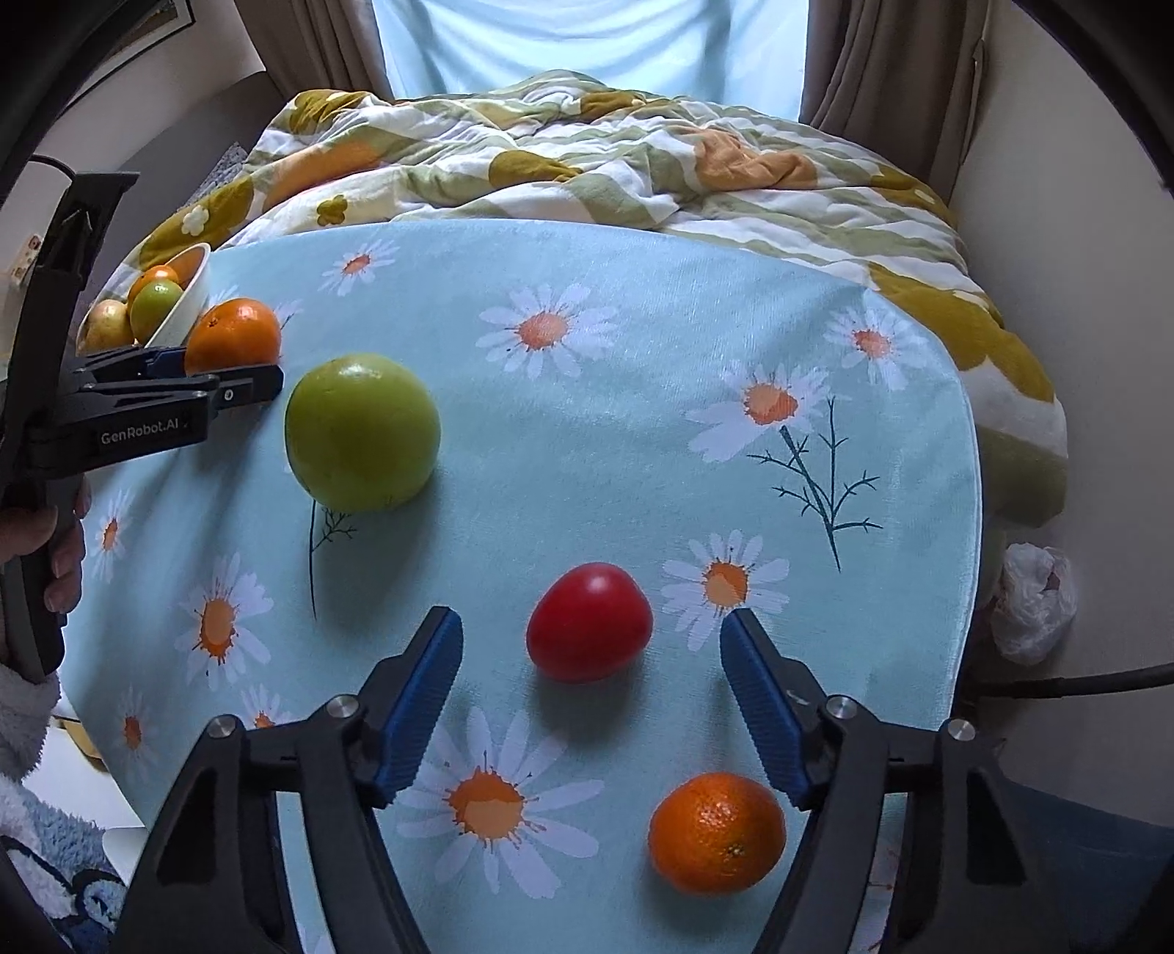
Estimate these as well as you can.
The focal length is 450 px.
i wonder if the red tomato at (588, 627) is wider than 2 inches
No.

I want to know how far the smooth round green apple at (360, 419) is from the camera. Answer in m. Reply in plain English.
Along the camera's viewing axis, the smooth round green apple at (360, 419) is 0.117 meters out.

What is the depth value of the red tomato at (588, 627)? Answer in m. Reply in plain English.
From the lens, the red tomato at (588, 627) is about 0.110 meters away.

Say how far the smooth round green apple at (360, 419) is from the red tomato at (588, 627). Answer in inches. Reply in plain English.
The estimated distance from the red tomato at (588, 627) to the smooth round green apple at (360, 419) is 3.4 inches.

